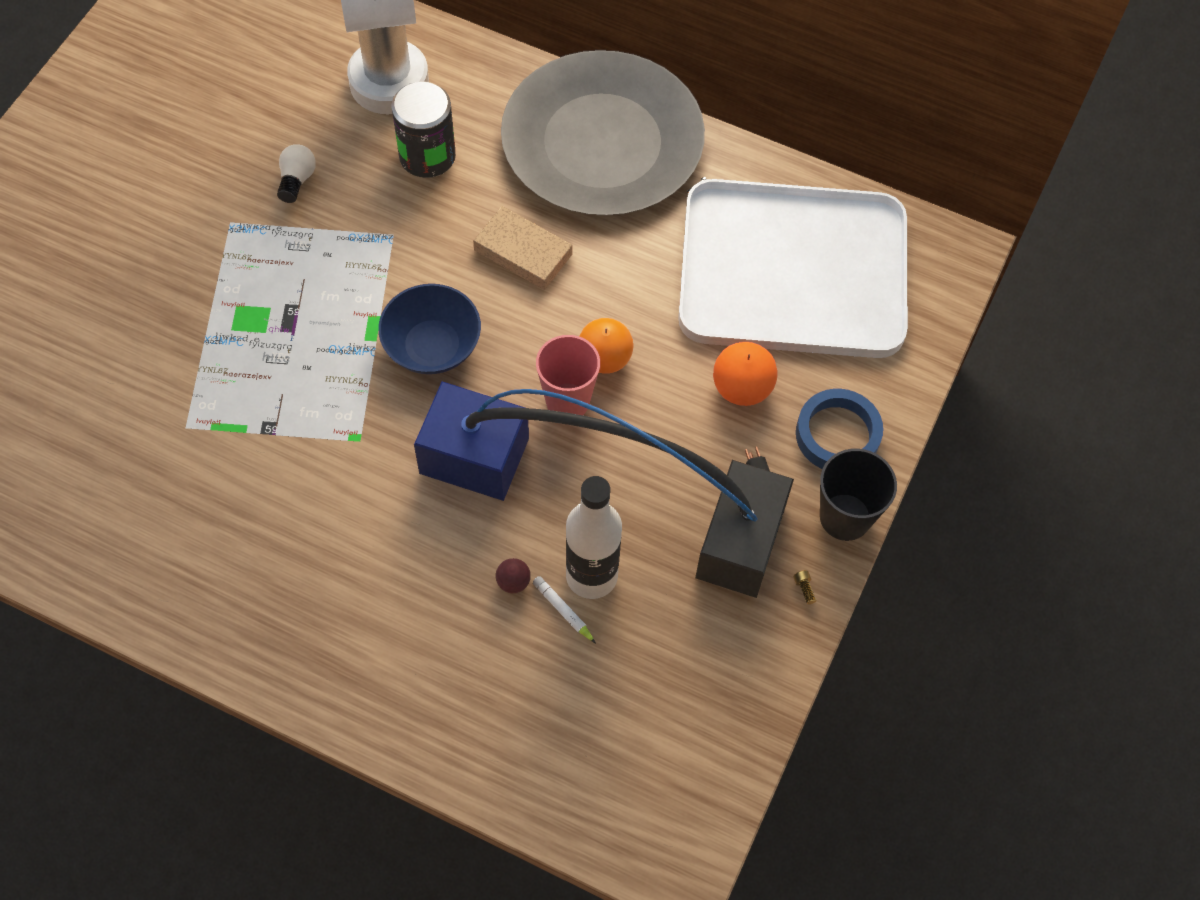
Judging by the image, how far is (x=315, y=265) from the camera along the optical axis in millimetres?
1991

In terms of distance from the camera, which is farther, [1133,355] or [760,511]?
[1133,355]

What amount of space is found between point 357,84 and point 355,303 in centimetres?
31.8

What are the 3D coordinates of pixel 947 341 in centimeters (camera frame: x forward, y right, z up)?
(196.1, 43.2, 13.5)

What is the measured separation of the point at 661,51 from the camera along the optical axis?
2460 mm

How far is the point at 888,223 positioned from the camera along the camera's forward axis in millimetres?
2035

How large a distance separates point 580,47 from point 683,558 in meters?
1.06

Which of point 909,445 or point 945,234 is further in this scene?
point 945,234

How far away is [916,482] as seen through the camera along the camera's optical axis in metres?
2.74

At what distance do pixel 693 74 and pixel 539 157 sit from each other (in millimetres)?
509

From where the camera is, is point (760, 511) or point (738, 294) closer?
point (760, 511)

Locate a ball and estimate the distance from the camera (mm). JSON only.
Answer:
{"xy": [513, 575], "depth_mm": 1768}

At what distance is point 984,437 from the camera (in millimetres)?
2783

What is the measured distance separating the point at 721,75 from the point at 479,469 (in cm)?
94.4

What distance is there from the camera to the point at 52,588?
1790 millimetres

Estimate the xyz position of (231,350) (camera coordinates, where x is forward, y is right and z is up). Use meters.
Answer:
(1.933, -0.451, 0.122)

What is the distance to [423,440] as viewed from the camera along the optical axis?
1.79 metres

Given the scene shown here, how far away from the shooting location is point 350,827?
2454mm
